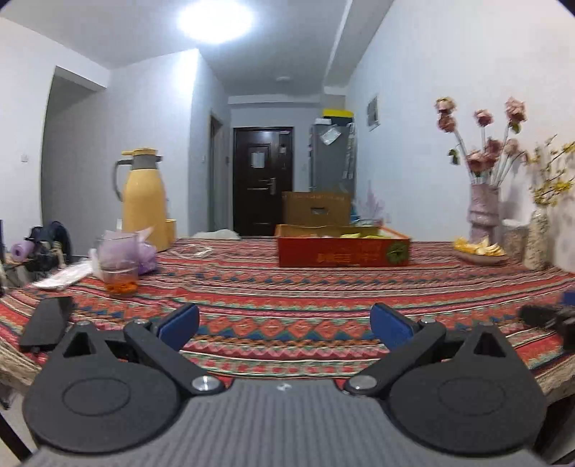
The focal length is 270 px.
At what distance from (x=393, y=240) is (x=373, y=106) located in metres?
2.273

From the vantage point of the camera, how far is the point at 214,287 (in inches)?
18.63

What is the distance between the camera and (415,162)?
63.19 inches

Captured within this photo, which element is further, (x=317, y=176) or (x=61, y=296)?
(x=317, y=176)

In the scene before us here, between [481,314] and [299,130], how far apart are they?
5.033m

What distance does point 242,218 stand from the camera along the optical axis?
16.977 ft

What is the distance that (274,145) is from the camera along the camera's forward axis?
193.79 inches

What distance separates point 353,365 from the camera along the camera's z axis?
9.95 inches

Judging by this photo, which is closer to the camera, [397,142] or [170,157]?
[397,142]

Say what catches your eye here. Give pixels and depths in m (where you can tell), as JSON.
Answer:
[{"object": "red snack box", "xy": [341, 247], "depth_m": 0.607}, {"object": "pink vase", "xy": [483, 208], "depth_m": 0.758}, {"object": "yellow jug", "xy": [144, 200], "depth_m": 0.687}, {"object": "glass", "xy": [118, 262]}, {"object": "patterned tablecloth", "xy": [288, 287], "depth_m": 0.491}]

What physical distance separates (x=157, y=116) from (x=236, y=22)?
143.7 centimetres

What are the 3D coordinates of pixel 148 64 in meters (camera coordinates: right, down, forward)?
(-1.767, -2.241, 2.576)

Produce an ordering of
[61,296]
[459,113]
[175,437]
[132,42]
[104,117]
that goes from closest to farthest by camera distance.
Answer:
[175,437]
[61,296]
[459,113]
[132,42]
[104,117]

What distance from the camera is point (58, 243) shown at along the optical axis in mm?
1685

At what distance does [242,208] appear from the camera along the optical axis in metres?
5.141

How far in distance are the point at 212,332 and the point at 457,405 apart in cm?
31.7

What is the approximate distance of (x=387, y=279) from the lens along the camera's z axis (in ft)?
1.730

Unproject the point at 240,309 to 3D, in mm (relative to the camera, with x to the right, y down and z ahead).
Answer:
(-67, 105, 392)
